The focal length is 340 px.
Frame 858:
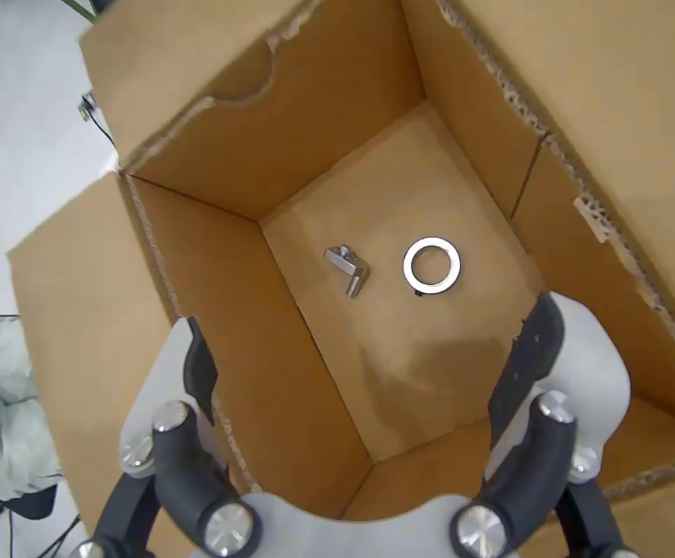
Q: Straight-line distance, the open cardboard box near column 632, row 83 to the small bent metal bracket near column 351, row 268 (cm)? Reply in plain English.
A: 23.1 cm
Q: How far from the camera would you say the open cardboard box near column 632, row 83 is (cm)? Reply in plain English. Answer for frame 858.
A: Close to 11.7 cm.
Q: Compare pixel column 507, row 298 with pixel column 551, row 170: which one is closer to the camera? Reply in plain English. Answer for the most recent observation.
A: Pixel column 551, row 170 is the nearer one.
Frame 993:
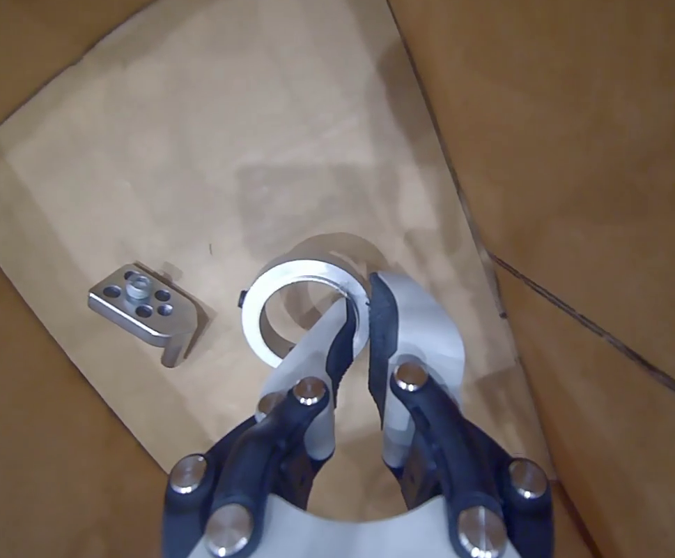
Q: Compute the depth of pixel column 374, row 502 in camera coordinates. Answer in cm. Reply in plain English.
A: Approximately 19.2 cm.
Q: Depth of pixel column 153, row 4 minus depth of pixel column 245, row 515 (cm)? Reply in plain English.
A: by 7.2 cm
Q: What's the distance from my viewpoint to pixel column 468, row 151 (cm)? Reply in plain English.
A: I'd estimate 10.6 cm.
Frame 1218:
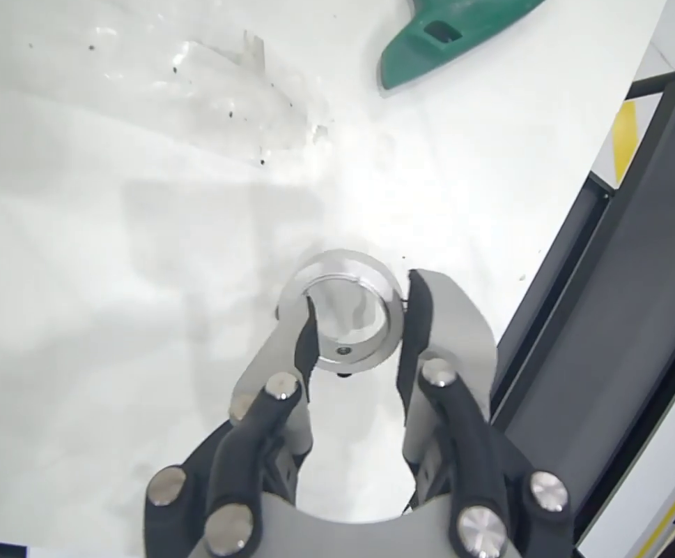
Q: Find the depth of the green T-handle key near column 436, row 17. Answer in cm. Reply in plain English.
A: About 10.9 cm.
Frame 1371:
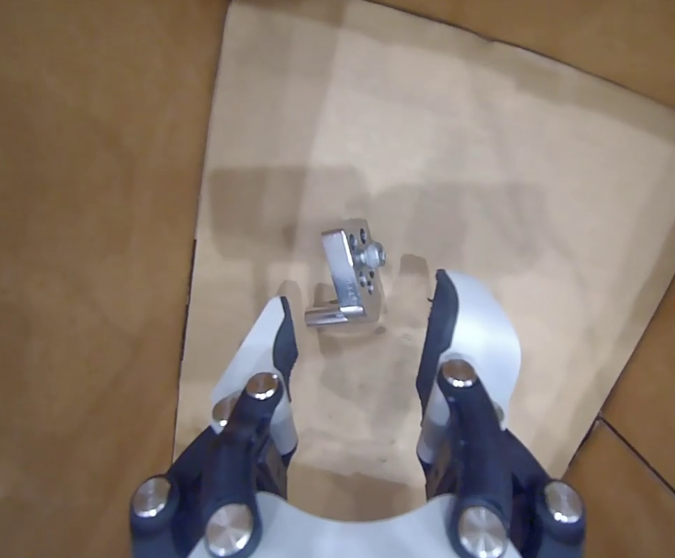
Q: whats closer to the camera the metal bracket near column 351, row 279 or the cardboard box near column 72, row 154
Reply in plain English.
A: Closer: the cardboard box
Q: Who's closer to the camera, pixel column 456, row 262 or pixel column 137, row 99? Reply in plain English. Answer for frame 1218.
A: Going with pixel column 137, row 99.
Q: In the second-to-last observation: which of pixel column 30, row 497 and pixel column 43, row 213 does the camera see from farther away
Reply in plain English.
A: It would be pixel column 30, row 497.
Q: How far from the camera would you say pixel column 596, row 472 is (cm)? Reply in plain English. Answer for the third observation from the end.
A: I'd estimate 9.9 cm.
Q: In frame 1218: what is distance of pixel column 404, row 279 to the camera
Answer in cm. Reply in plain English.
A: 15.0 cm from the camera.
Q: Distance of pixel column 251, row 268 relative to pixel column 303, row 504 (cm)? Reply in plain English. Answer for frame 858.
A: It comes to 20.3 cm.
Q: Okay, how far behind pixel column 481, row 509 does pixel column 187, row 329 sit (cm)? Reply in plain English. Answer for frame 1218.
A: About 8.3 cm further away.
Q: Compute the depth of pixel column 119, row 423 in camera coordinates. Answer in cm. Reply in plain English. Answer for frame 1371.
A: Roughly 13.4 cm from the viewpoint.
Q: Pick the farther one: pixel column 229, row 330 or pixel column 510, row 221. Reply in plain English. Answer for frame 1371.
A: Pixel column 229, row 330.
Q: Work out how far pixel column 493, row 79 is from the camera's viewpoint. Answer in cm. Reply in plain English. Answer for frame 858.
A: I'd estimate 15.7 cm.
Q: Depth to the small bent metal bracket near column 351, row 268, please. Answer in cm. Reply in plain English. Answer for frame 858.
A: I'd estimate 31.2 cm.
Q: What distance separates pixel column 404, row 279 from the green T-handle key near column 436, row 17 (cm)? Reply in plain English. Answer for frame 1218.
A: I'd say 9.6 cm.
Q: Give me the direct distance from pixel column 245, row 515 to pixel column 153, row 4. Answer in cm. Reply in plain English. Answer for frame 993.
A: I get 16.9 cm.
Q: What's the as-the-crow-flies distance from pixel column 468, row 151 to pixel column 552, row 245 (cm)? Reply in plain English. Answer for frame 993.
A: They're about 4.8 cm apart.
